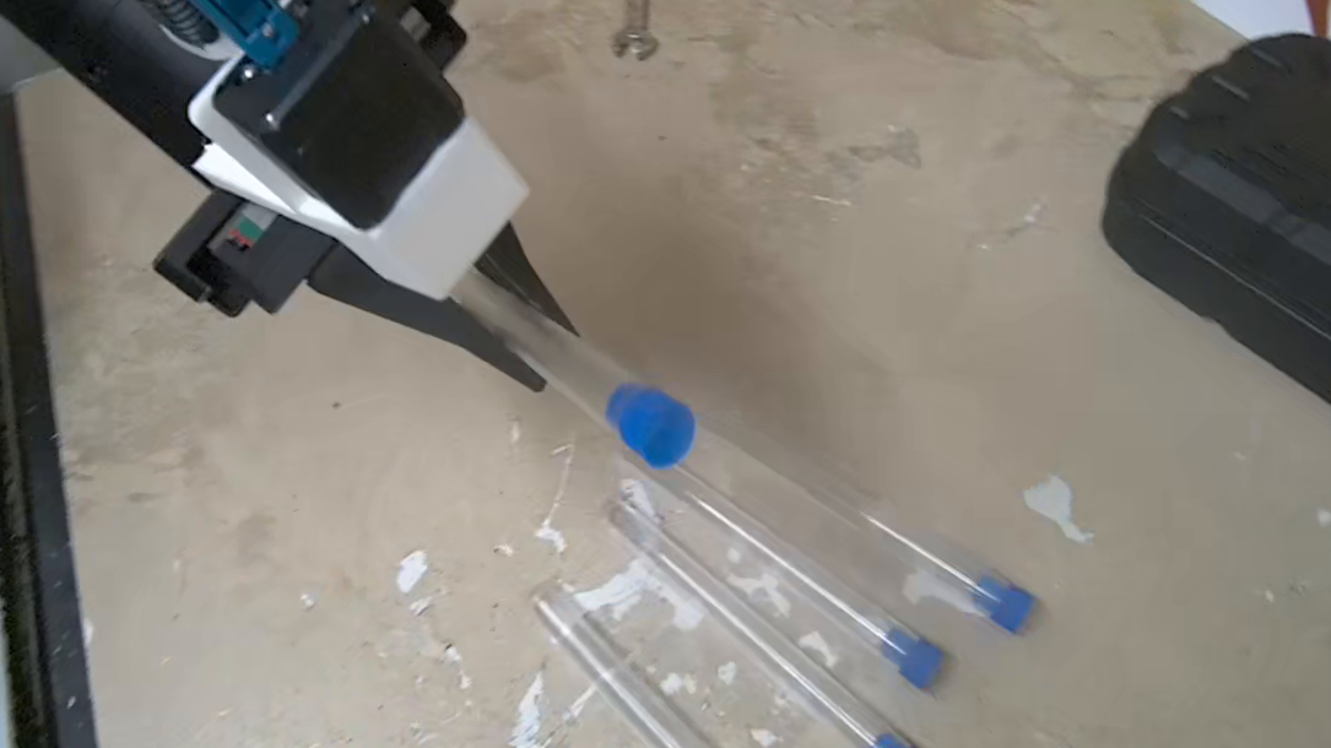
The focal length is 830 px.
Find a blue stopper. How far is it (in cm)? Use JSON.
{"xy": [648, 417], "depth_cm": 20.1}
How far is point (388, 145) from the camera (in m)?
0.150
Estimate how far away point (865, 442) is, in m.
0.373
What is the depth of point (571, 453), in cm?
37.6
